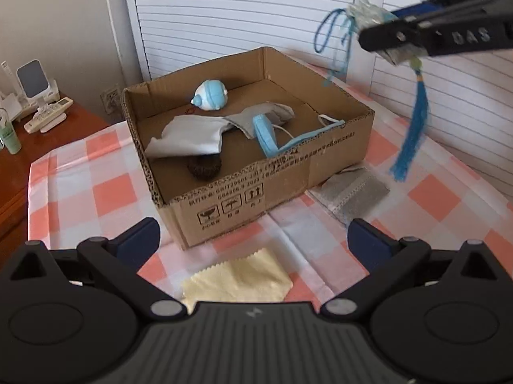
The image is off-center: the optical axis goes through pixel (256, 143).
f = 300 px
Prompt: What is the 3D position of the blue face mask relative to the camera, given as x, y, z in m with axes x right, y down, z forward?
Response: 0.012, -0.017, 0.321

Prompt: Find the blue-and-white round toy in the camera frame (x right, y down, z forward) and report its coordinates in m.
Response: -0.058, -0.077, 0.408

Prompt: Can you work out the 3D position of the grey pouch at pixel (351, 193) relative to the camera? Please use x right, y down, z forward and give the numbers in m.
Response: 0.105, 0.047, 0.304

